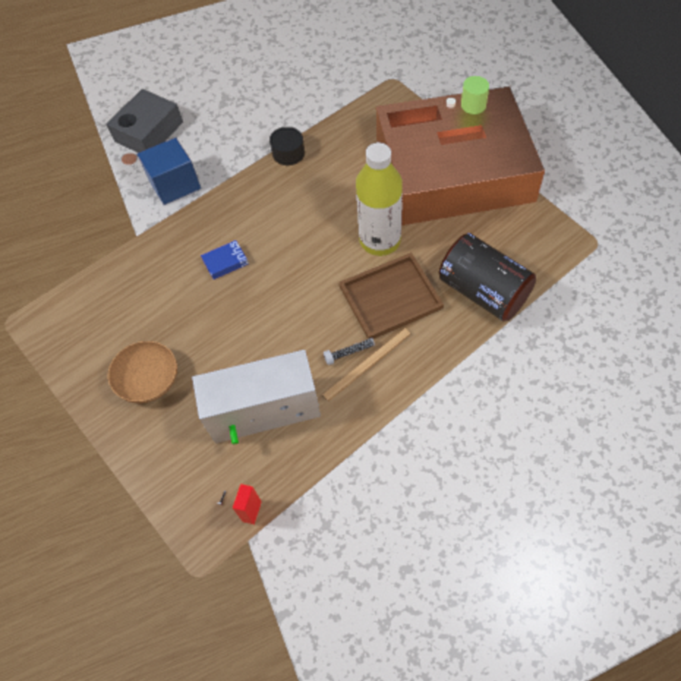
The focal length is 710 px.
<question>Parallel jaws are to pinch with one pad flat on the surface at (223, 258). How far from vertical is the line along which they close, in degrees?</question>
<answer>1 deg</answer>
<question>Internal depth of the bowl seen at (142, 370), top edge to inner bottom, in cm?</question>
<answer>2.4 cm</answer>
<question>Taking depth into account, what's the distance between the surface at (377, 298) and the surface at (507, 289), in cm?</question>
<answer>18.0 cm</answer>
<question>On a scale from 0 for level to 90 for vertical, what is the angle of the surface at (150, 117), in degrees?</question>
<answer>1 deg</answer>
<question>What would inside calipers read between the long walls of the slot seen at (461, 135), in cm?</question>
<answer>2.5 cm</answer>
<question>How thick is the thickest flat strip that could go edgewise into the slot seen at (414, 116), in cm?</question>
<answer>3.0 cm</answer>
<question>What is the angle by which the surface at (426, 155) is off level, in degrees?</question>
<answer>0 deg</answer>
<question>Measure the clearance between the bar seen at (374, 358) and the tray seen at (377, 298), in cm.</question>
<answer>0.7 cm</answer>
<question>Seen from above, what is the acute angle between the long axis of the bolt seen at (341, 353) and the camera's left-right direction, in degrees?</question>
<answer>20 deg</answer>
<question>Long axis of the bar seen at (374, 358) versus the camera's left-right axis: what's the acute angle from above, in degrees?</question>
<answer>40 deg</answer>
